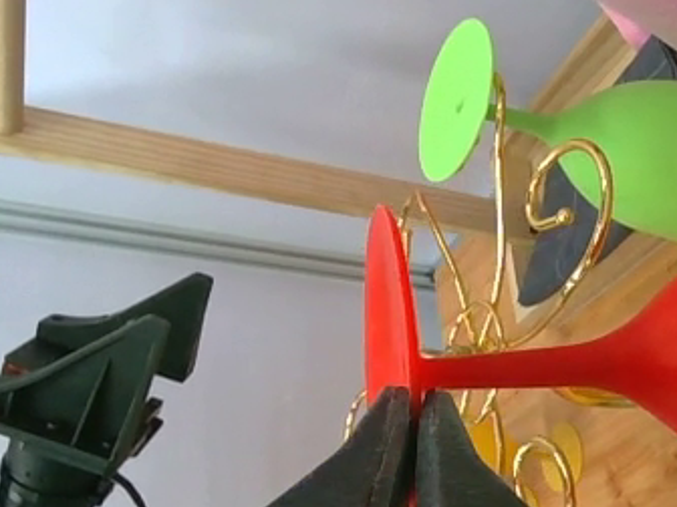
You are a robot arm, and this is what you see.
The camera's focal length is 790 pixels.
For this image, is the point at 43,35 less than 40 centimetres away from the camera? nope
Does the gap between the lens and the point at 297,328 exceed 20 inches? yep
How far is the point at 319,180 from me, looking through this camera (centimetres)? 80.1
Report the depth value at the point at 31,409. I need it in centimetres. 43.3
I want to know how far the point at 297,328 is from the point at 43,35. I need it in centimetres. 49.9
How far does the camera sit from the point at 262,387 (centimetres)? 107.9
